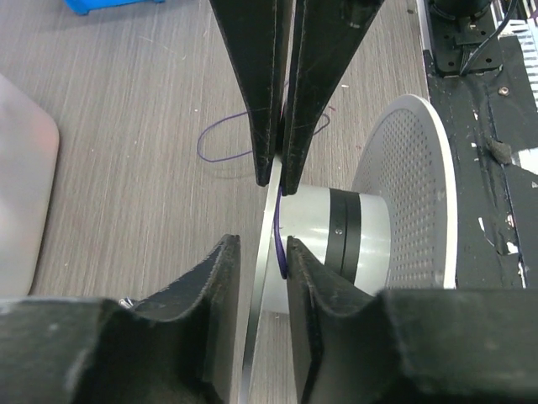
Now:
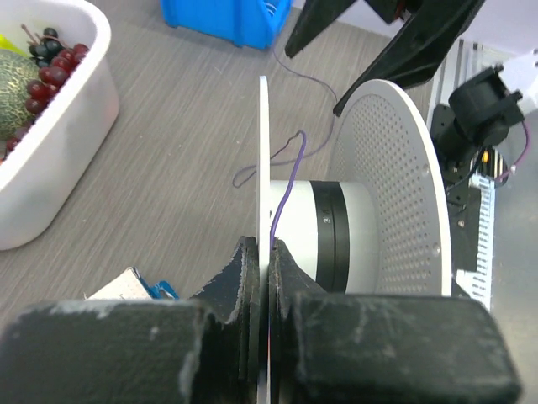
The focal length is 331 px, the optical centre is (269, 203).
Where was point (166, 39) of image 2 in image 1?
[82, 32]
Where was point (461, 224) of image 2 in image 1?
[503, 91]
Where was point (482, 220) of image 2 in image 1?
[531, 75]
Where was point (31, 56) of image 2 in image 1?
out of view
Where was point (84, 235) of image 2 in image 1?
[71, 280]
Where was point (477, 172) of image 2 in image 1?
[504, 17]
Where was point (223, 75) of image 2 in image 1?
[155, 42]
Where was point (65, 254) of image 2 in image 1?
hidden
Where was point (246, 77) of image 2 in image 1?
[181, 32]
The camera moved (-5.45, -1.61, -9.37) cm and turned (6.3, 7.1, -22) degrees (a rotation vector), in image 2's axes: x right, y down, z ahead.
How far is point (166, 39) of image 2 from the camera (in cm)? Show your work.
Same point in image 1: (82, 32)
Lens distortion: small
Without the rotation = (82, 32) rotated by (-6.3, -7.1, 22) degrees = (113, 2)
Parallax in x = 113 - 166 = -53 px
Pixels from centre = 113 - 269 = -156 px
Depth = (focal length * move right - pixels from centre * move ahead) / parallax = (331 * (-5.45) - (-156) * (-9.37)) / (-53) = (-1803.95 - 1461.72) / (-53) = -3265.67 / (-53) = 61.6 cm
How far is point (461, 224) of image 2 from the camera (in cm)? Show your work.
Same point in image 1: (503, 91)
Lens distortion: small
Without the rotation = (503, 91) rotated by (-6.3, -7.1, 22) degrees = (459, 215)
Parallax in y = 215 - 224 = -9 px, too small to triangulate
Depth by eye ~ 49.7 cm
